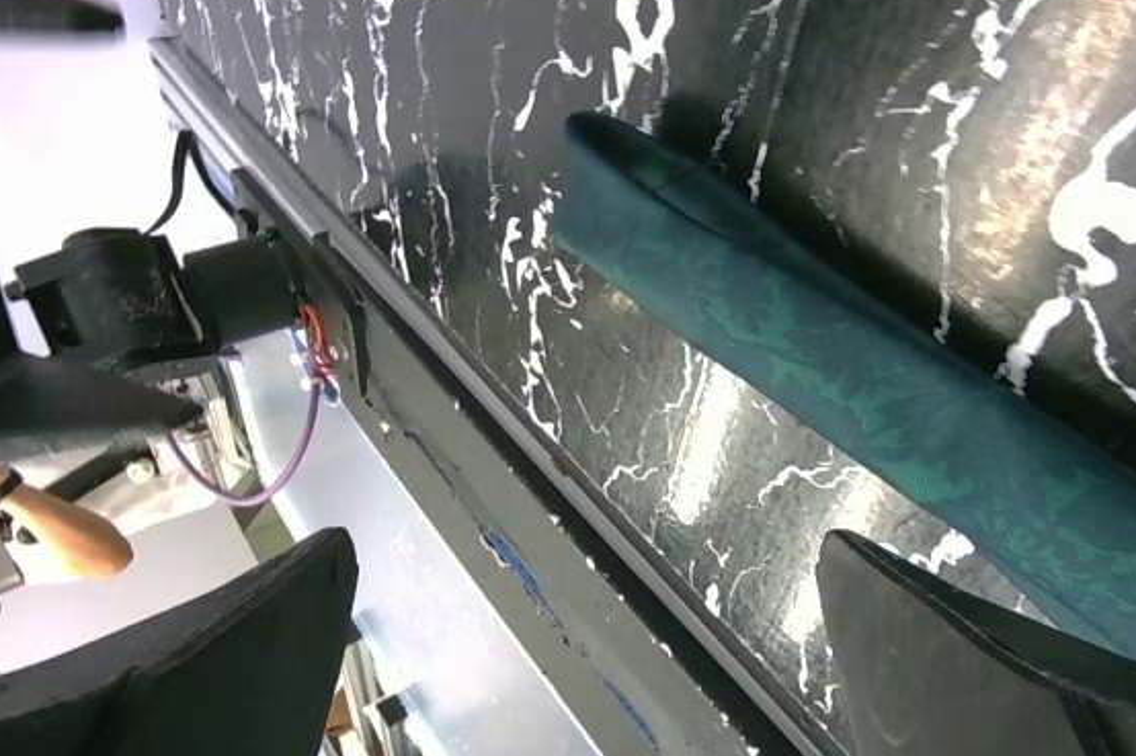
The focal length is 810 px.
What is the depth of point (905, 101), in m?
0.157
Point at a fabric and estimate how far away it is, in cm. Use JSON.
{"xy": [1130, 572], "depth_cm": 14.2}
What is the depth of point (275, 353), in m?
0.693
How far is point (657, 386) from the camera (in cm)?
26.2
